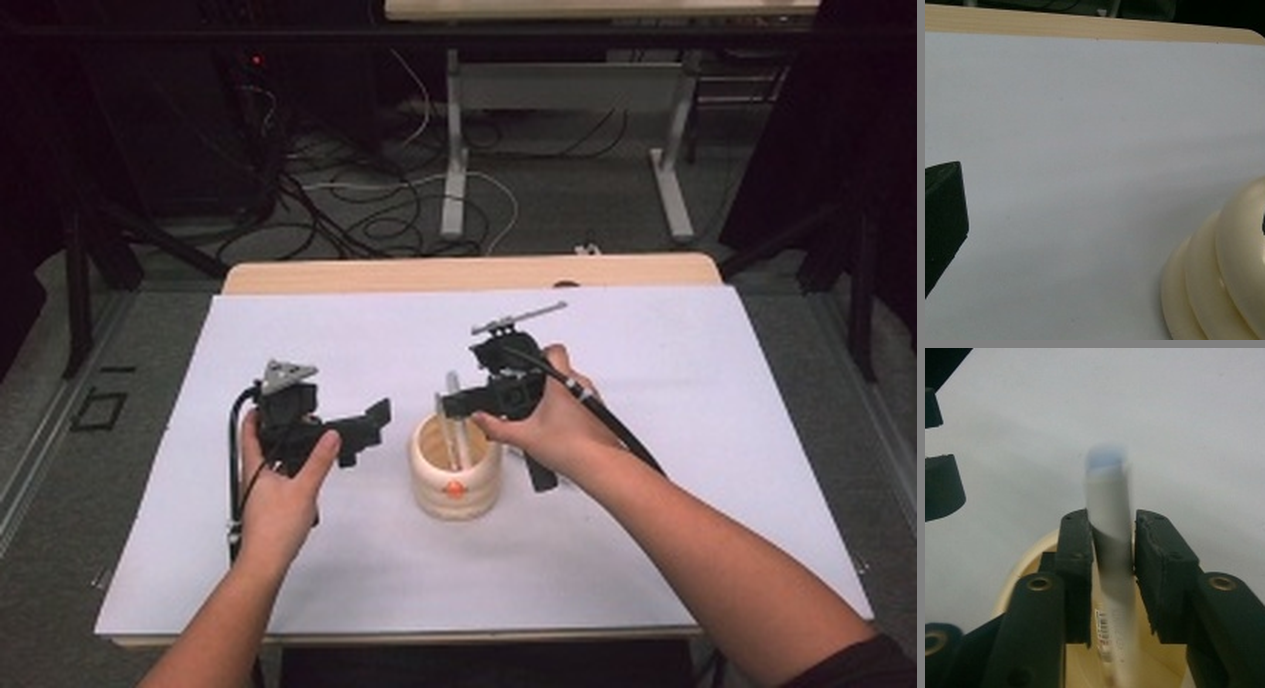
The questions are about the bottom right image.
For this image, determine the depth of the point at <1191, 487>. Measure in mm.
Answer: 229 mm
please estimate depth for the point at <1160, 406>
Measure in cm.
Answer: 26.5 cm
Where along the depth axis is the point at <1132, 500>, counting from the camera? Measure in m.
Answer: 0.242 m
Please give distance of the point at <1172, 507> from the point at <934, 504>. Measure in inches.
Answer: 6.4 in
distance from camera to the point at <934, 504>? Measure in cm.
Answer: 12.1 cm
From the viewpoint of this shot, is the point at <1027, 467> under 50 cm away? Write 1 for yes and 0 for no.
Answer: 1
